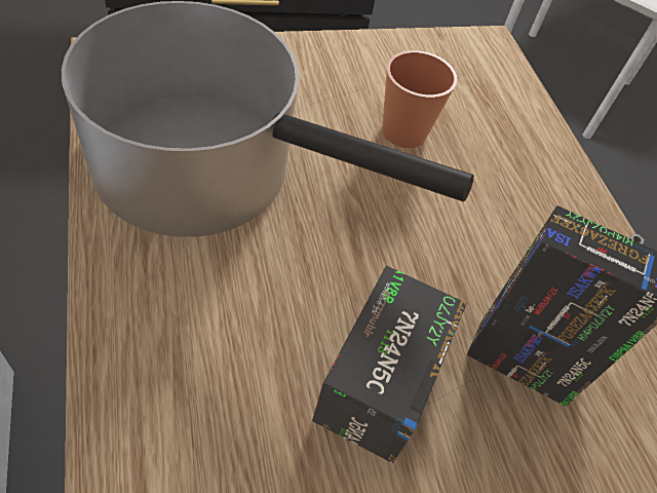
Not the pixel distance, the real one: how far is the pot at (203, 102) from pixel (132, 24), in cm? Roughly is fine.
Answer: 11 cm
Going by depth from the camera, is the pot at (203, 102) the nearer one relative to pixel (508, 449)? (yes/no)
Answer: no
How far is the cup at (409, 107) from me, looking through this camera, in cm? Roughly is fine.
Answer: 63 cm
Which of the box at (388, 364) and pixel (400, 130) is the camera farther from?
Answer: pixel (400, 130)
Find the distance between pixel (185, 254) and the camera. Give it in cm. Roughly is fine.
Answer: 56 cm
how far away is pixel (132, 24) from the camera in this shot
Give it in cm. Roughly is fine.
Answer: 59 cm
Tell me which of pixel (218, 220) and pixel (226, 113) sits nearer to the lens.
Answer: pixel (218, 220)
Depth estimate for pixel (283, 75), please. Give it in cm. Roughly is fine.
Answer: 60 cm
